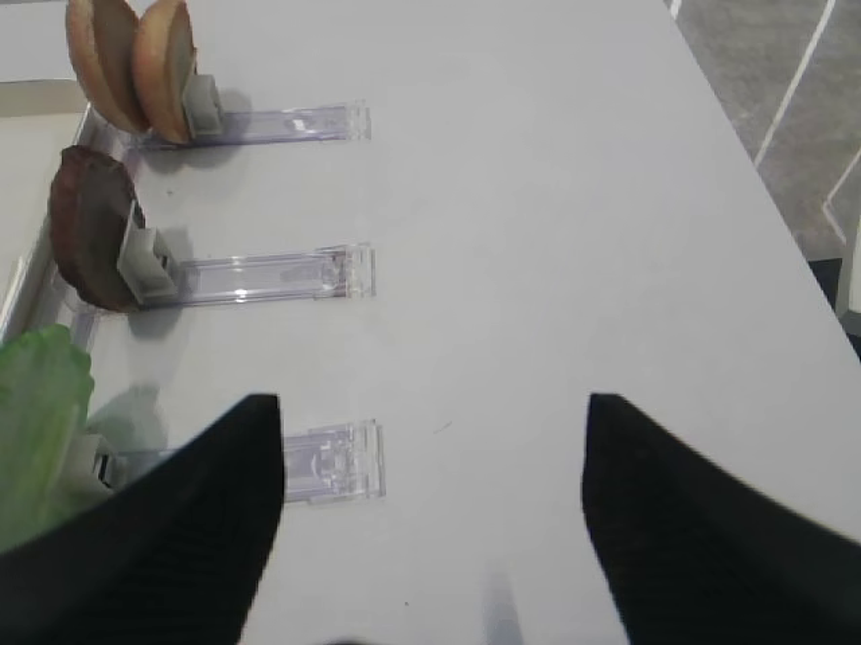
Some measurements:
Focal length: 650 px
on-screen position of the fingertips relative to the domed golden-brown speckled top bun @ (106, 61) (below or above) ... below
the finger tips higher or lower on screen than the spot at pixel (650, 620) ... higher
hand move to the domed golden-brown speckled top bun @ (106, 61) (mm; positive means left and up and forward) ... (200, 56, 333)
